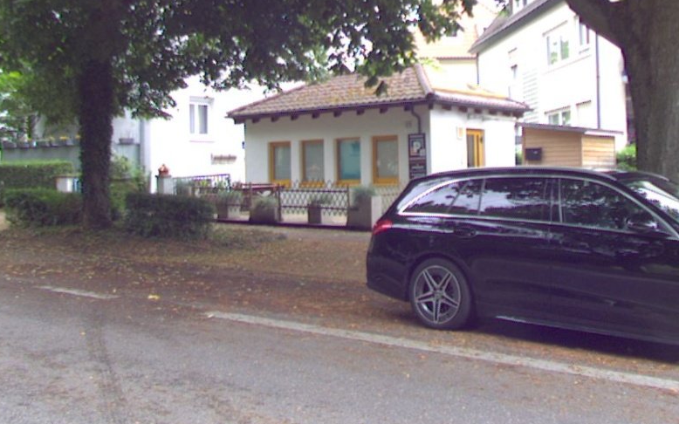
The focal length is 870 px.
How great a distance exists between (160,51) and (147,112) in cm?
228

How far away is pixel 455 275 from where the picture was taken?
25.0ft

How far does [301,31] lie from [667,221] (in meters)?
10.1

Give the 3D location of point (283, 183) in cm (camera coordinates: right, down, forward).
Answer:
(-149, -74, 2323)

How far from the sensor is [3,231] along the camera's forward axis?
19927mm

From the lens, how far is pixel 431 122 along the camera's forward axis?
796 inches

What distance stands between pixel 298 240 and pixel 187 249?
2662 mm

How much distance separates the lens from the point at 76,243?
15.5m

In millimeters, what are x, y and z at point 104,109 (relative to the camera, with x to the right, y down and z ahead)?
(-4314, -1838, 15967)

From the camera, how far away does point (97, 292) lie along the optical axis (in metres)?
10.4

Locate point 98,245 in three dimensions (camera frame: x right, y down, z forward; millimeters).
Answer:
(-4145, 545, 15097)

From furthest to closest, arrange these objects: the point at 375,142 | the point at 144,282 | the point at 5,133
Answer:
the point at 5,133 > the point at 375,142 > the point at 144,282

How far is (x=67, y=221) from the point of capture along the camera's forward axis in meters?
16.9

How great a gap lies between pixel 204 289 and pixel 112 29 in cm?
554

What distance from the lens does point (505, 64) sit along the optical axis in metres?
35.1

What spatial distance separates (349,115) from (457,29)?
7081 mm

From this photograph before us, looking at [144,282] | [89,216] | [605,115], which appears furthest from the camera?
[605,115]

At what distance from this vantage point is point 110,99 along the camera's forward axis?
16.1 m

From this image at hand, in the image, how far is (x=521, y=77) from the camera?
3310 cm

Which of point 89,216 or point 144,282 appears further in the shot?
point 89,216

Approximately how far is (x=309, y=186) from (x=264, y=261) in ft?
29.8

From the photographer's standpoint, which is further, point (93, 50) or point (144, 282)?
point (93, 50)
